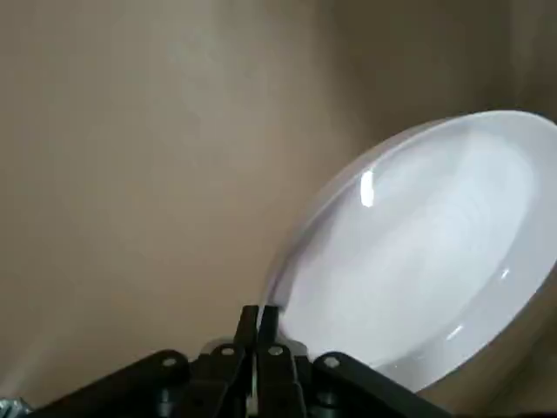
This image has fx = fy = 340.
At which pixel can you see a pale plate, and how far away, in cm?

x=417, y=252, 19.8 cm

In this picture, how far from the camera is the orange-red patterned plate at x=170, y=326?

I can't answer that: there isn't an orange-red patterned plate in the photo.

distance camera the point at x=35, y=367

Maybe 54.3 cm.

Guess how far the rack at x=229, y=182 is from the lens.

I can't answer that: there isn't a rack in the photo.

